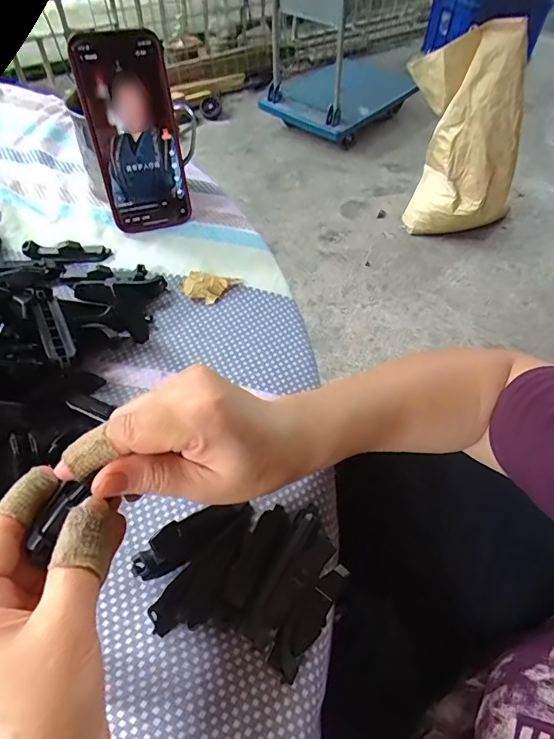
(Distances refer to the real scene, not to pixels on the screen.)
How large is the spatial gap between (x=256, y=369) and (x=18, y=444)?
0.554 feet

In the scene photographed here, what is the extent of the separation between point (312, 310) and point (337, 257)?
308mm

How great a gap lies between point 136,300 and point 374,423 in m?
0.222

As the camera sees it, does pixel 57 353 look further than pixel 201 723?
Yes

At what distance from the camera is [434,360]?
0.322 m

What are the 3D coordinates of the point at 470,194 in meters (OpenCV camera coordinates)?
(0.717, -0.650, 1.697)

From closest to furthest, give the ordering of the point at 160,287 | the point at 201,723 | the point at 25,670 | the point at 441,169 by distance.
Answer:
the point at 25,670 → the point at 201,723 → the point at 160,287 → the point at 441,169

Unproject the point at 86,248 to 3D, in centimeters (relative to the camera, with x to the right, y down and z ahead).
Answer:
(-18.0, -11.5, 43.3)

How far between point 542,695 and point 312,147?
2414 mm

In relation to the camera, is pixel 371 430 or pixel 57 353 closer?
pixel 371 430

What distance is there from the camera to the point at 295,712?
0.231 m

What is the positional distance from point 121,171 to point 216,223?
0.101 meters

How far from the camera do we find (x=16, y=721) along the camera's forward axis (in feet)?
0.470

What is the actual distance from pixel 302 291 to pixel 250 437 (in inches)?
56.01

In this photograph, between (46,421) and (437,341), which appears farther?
(437,341)

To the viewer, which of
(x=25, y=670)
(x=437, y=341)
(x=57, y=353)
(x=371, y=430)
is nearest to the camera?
(x=25, y=670)

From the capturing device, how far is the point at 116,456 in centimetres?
20.3

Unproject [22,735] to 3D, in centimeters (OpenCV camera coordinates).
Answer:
(-7.9, 11.3, 14.1)

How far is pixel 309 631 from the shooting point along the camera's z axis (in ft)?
0.799

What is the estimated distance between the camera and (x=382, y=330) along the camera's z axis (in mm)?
1480

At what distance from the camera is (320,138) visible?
2.201 metres

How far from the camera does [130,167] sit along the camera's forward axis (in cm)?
43.1

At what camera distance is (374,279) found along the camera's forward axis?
5.347ft
